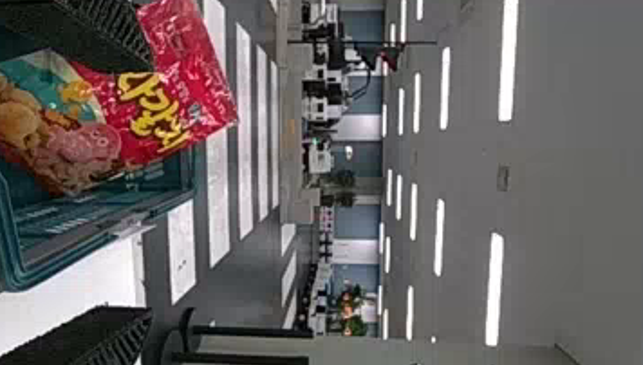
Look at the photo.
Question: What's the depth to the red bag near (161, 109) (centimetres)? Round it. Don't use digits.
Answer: Forty centimetres

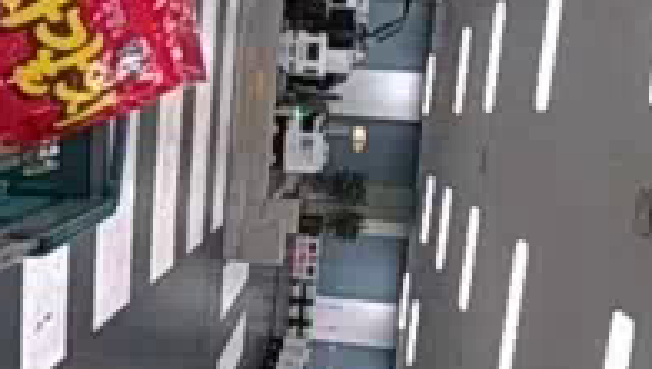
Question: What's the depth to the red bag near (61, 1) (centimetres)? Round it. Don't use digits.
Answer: Thirty-six centimetres

